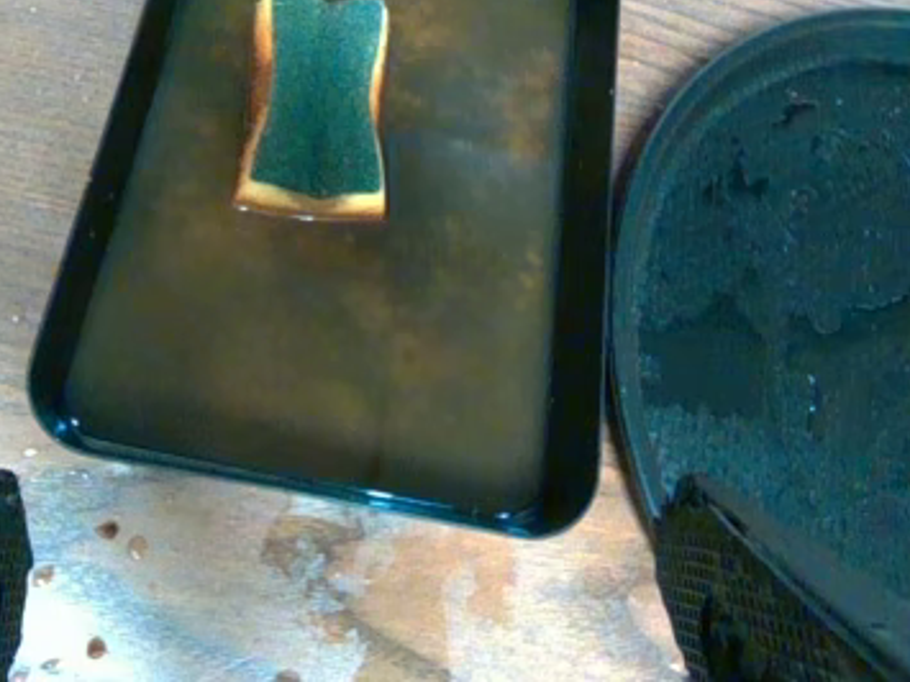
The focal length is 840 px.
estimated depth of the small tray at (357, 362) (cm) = 30.9
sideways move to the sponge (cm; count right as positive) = -1.1
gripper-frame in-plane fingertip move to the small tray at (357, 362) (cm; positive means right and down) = (0.5, 11.0)
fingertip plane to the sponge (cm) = 21.3
